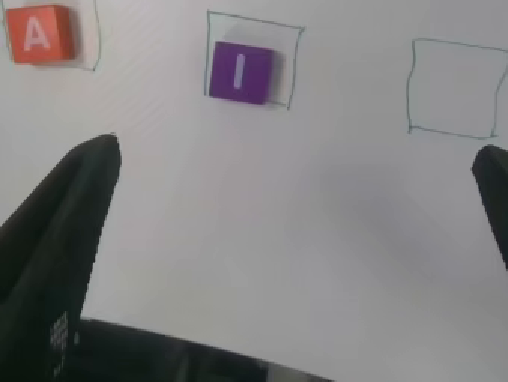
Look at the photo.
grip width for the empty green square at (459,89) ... 1.9 inches
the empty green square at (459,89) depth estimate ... 10.2 inches
